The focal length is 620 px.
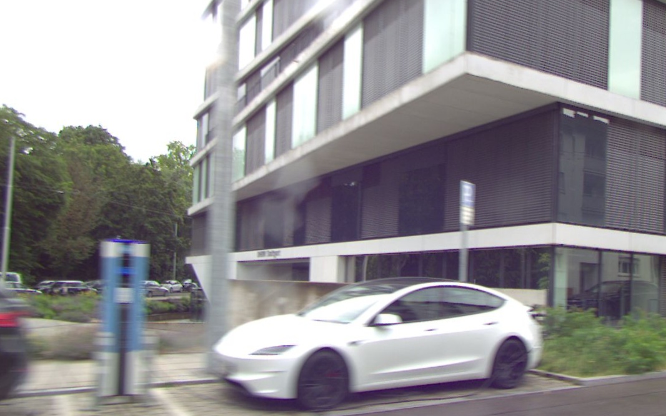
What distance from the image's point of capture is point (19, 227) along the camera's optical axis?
177ft

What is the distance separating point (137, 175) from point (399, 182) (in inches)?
2117

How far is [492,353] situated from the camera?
26.2 ft

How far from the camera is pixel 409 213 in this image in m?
21.6

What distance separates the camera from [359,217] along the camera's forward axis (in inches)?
968

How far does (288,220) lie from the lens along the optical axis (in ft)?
103

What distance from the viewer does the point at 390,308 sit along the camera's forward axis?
7.24 metres

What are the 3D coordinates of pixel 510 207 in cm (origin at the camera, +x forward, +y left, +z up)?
(1709, -502, 1)

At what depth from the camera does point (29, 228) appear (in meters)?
56.9

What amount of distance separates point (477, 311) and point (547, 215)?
8.83 m

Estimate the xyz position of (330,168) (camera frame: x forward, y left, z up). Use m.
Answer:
(27.41, 0.04, 1.62)

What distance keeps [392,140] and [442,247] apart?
4317mm

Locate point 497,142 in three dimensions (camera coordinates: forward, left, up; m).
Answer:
(17.84, -4.78, 1.81)

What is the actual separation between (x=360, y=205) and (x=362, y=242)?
1.75m

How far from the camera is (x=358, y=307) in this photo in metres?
7.16

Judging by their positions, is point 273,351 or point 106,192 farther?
point 106,192

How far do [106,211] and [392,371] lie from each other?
227ft

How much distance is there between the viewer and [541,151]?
1628 cm

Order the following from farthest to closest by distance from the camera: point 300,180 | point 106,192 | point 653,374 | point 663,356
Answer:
point 106,192 > point 300,180 > point 663,356 > point 653,374

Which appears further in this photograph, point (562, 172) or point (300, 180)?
point (300, 180)

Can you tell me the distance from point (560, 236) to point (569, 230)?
36cm

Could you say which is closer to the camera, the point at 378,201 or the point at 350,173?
the point at 378,201

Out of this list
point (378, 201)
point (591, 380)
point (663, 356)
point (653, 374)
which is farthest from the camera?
point (378, 201)
